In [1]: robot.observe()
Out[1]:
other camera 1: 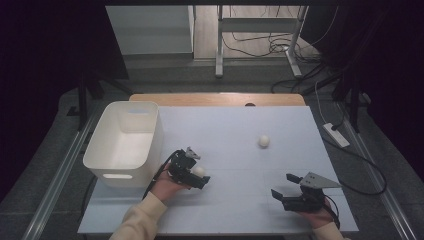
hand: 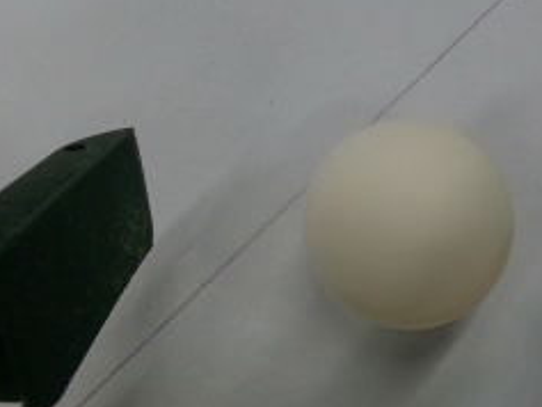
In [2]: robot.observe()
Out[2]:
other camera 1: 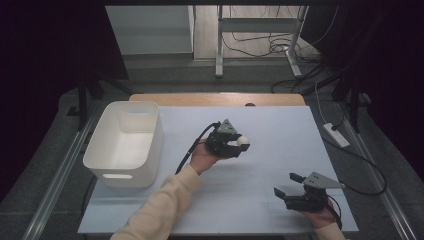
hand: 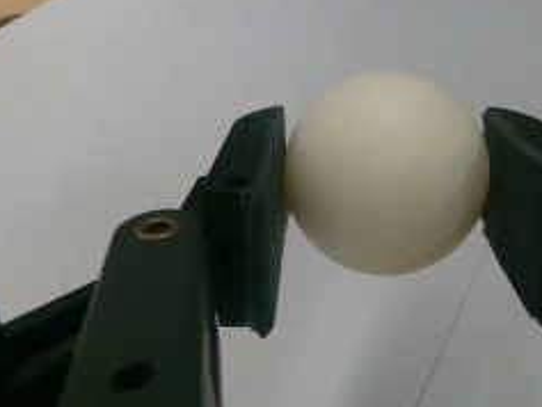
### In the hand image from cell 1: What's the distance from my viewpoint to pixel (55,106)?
12.4 cm.

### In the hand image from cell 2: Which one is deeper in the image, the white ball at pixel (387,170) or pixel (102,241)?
Pixel (102,241).

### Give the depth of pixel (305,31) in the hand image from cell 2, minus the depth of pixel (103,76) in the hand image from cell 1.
18.4 cm.

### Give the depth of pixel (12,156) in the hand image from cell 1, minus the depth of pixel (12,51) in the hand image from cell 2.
-18.2 cm.

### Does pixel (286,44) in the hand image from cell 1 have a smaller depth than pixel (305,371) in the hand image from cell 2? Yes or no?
Yes.

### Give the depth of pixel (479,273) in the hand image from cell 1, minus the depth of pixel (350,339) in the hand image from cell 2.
-11.4 cm.

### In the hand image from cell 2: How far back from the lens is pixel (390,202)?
8.8 cm.

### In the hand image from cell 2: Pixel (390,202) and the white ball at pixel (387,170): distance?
0.6 cm.

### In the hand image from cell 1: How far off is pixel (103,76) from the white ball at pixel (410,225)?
8.5 cm.

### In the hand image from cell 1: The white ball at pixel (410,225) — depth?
7.9 cm.

